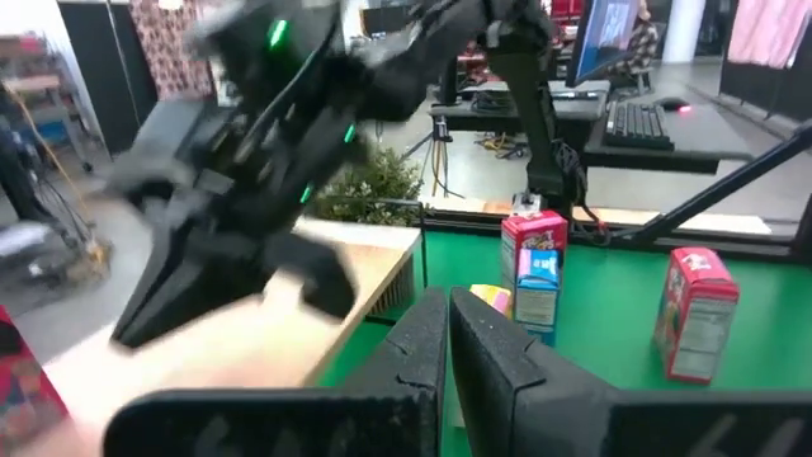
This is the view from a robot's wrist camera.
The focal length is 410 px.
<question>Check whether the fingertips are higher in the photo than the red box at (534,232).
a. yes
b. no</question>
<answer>b. no</answer>
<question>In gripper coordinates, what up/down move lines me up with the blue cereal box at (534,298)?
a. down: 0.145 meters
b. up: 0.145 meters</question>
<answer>a. down: 0.145 meters</answer>
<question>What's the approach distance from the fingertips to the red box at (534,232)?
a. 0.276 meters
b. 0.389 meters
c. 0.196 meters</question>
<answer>b. 0.389 meters</answer>
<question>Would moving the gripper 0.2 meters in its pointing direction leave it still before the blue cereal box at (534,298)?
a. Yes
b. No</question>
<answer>a. Yes</answer>
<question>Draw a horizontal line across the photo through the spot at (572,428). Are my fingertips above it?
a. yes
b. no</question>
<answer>a. yes</answer>
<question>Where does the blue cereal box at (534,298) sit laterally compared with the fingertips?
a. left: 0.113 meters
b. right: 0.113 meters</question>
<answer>b. right: 0.113 meters</answer>
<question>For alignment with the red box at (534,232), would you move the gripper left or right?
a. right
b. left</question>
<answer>a. right</answer>
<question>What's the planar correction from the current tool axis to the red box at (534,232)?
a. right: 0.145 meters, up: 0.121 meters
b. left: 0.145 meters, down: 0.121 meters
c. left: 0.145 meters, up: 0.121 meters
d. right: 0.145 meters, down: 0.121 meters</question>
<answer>d. right: 0.145 meters, down: 0.121 meters</answer>
